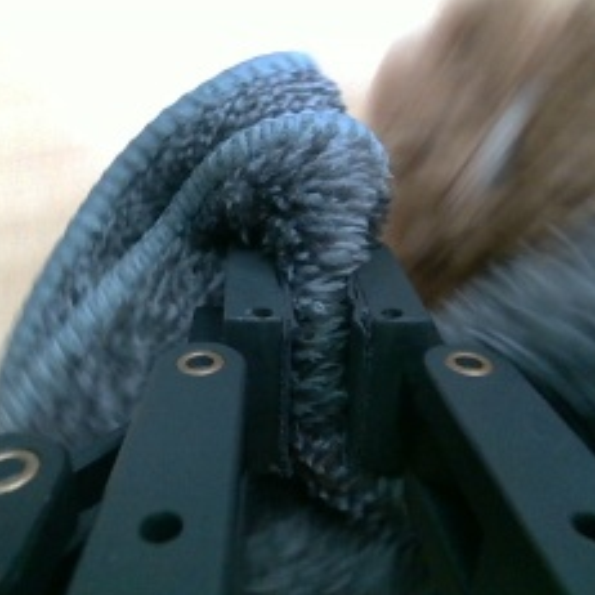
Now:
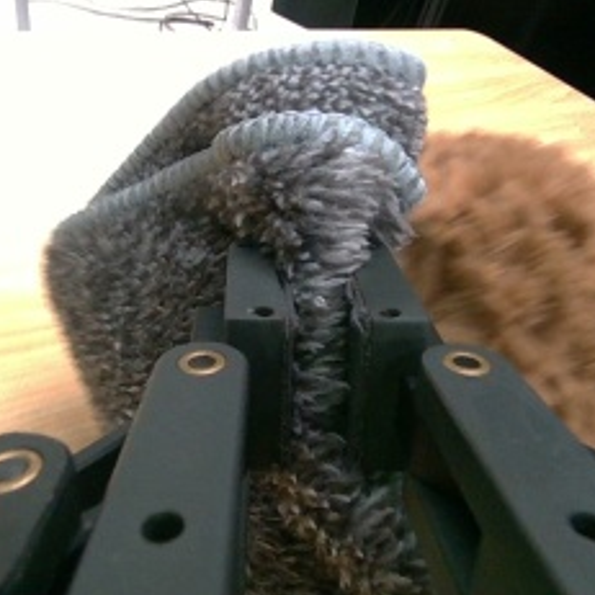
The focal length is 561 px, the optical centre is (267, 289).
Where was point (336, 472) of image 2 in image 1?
moved
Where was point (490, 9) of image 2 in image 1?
out of view
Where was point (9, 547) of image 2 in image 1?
on the gripper
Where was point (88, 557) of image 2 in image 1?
on the gripper
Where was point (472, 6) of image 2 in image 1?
out of view
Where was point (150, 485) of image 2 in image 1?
on the gripper
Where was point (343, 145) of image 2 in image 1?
moved
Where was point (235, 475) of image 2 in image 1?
on the gripper
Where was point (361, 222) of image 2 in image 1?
moved
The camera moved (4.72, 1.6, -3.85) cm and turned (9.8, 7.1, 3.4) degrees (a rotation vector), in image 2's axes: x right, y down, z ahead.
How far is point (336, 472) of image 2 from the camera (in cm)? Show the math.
Match in image 1: it moved, so can't triangulate
Depth by eye ≈ 9.2 cm
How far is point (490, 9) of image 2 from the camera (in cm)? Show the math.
Match in image 1: out of view, so can't triangulate
Depth by eye ≈ 142.7 cm
